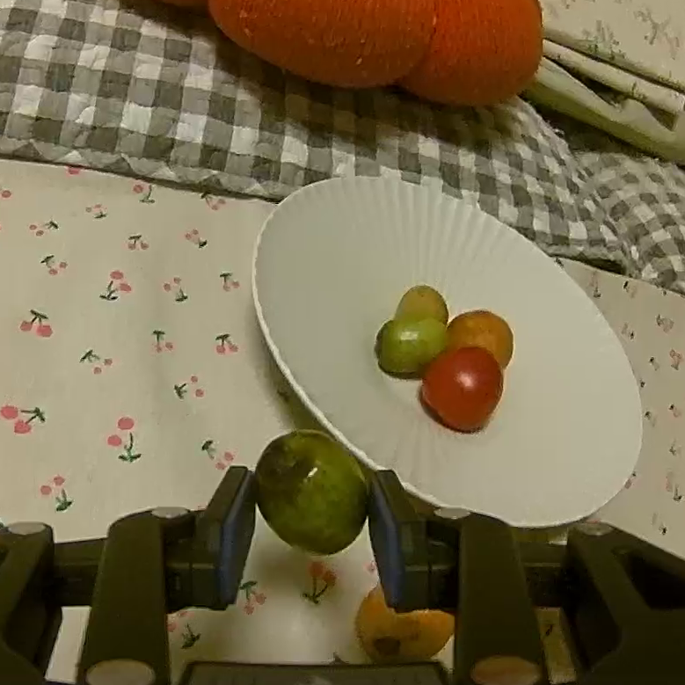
**Question:** If a loop walks image rows from top to bottom, which of the small orange fruit at (404, 628) or the green round fruit at (311, 477) does it hit last?
**Answer:** the small orange fruit

**Question:** If the image were rotated 180 degrees, which side of the red fruit at (461, 388) would the green round fruit at (311, 477) be on, right or left?
**Answer:** right

**Question:** If the red fruit at (461, 388) and the green round fruit at (311, 477) swapped places, would the red fruit at (461, 388) end up farther left in the picture?
**Answer:** yes

